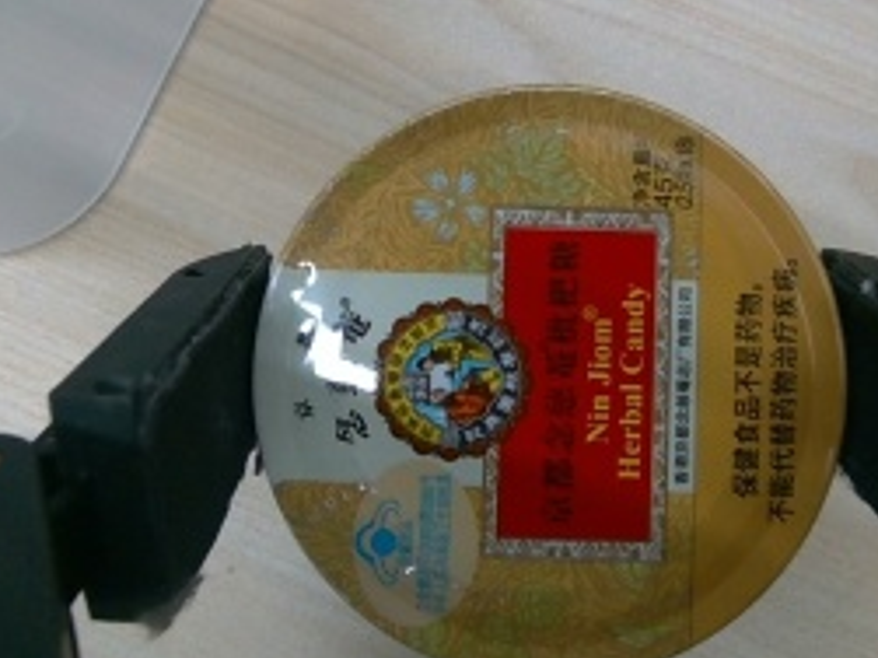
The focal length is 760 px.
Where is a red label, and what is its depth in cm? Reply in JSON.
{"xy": [575, 477], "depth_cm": 7.5}
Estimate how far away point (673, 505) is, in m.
0.07
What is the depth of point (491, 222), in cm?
7.7
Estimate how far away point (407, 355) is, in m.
0.08
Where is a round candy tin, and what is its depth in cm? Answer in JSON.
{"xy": [550, 400], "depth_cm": 7.6}
